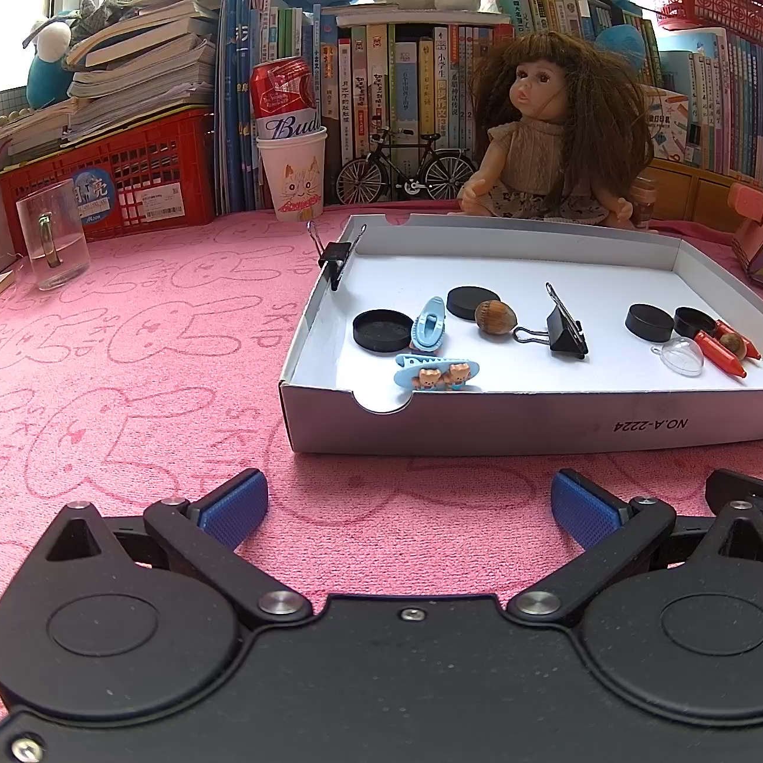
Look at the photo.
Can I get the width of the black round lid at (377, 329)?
1.2 inches
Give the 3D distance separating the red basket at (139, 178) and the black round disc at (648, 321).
22.4 inches
